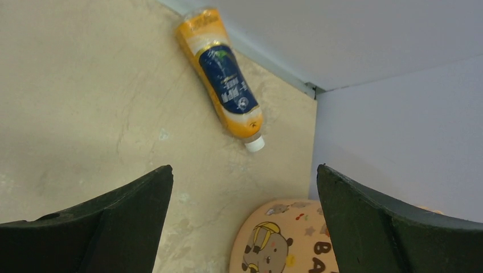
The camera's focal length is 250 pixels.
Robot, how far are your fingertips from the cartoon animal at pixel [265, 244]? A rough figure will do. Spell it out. twenty-two centimetres
